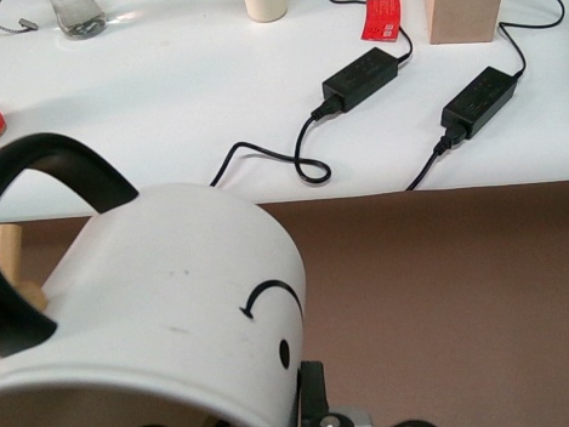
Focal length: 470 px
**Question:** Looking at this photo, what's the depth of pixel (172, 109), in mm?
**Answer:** 681 mm

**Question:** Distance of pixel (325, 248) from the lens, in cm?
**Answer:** 50.4 cm

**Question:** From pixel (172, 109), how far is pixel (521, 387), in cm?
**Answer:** 55.2 cm

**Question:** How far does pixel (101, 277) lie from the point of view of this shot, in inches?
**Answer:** 4.9 in

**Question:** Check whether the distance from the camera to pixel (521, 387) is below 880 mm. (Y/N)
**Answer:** Y

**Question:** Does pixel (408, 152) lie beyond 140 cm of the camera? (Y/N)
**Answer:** N

